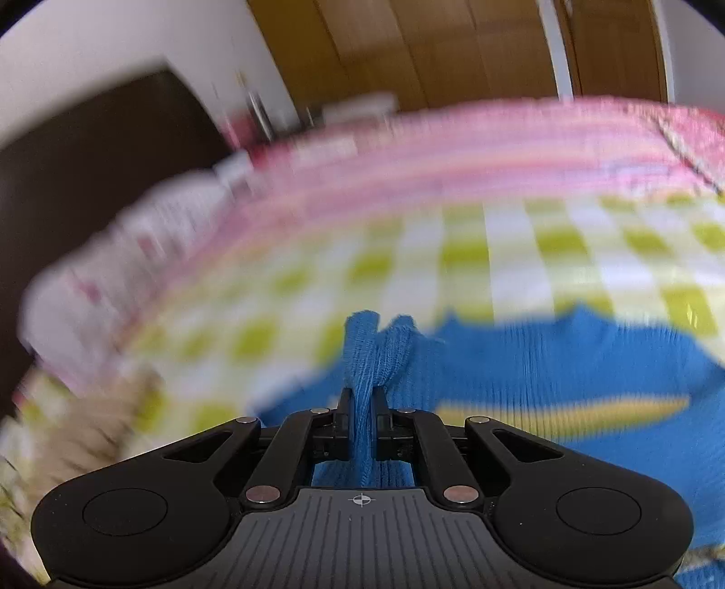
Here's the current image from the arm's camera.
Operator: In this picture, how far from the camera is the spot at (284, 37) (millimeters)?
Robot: ~1553 mm
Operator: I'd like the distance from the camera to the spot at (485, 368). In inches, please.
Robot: ~9.1 in
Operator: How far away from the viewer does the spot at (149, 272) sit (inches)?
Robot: ~22.1 in
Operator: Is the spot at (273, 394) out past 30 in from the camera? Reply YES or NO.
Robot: NO
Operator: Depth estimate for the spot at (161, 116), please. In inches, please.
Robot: ~36.4 in
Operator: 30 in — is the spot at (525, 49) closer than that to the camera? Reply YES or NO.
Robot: NO
